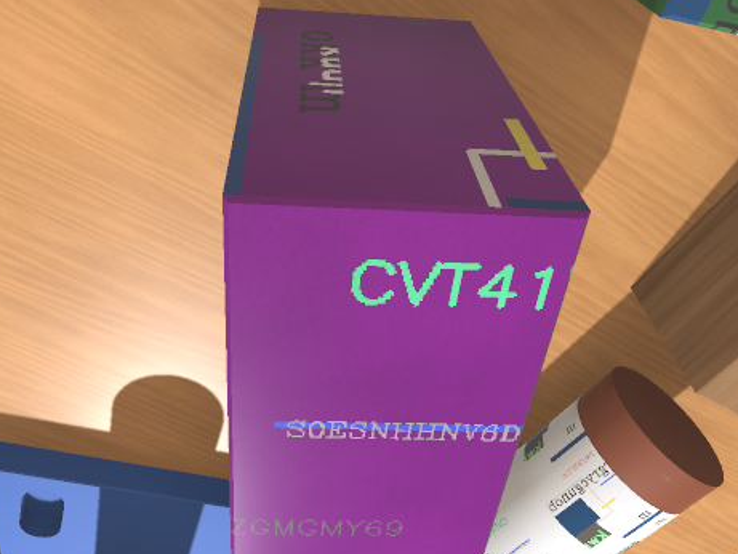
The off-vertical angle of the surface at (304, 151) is 0 deg.
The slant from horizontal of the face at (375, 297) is 0 deg.
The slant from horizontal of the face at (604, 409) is 89 deg.
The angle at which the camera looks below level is 55 deg.
